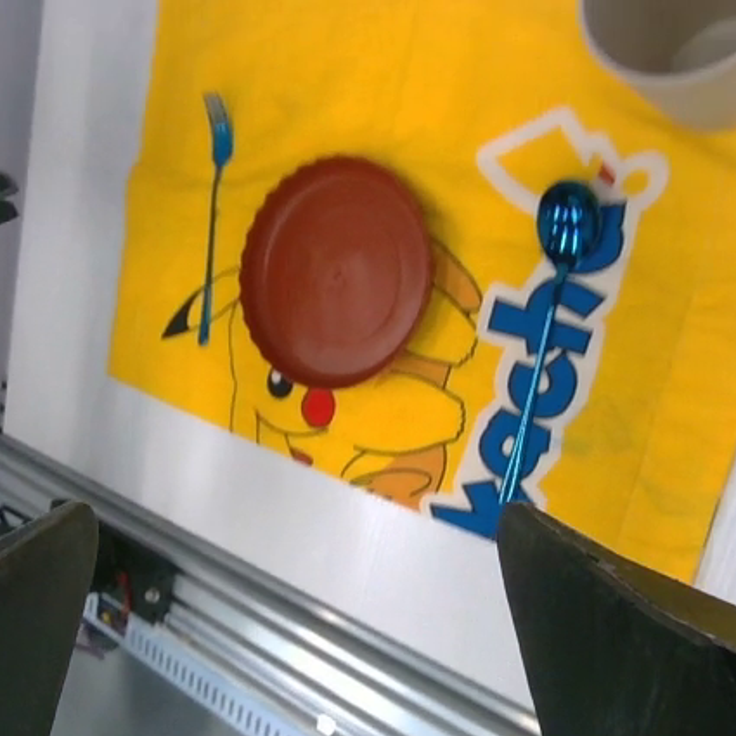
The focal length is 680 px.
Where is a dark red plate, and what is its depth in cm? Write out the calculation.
Position in the image: (338, 271)
Edge pixels: (287, 379), (384, 166)
Size in the image = √((384 - 287)² + (379 - 166)²) = 234 px
Real size ≈ 17.5 cm
Depth = focal length × real size / size in the image = 680 × 17.5 / 234 = 50.9 cm
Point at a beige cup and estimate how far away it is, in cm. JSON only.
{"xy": [693, 52], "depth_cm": 37.4}
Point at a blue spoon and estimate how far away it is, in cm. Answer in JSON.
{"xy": [541, 338], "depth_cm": 43.6}
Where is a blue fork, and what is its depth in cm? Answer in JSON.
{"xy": [212, 208], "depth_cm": 59.7}
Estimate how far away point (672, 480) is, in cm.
39.6
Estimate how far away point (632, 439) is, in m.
0.41
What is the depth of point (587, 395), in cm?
42.1
